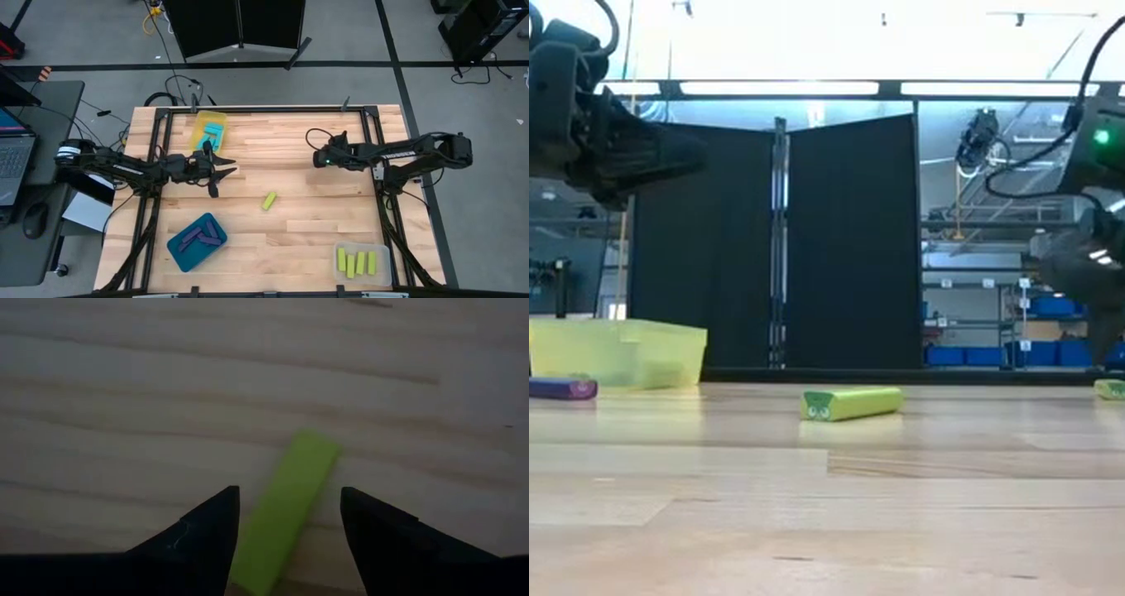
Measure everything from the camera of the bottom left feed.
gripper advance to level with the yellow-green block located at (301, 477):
0.7 inches
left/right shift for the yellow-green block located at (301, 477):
right: 0.2 inches
